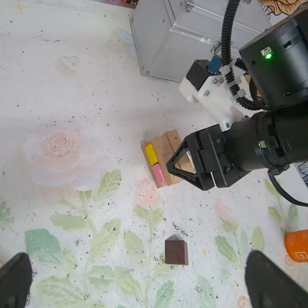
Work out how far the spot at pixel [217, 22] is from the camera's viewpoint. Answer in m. About 0.39 m
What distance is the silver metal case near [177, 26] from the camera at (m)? About 0.37 m
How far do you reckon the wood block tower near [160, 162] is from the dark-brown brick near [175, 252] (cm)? About 13 cm
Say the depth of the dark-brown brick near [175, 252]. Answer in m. About 0.34 m
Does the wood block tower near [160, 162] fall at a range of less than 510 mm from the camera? Yes
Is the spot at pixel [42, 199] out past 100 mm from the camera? Yes
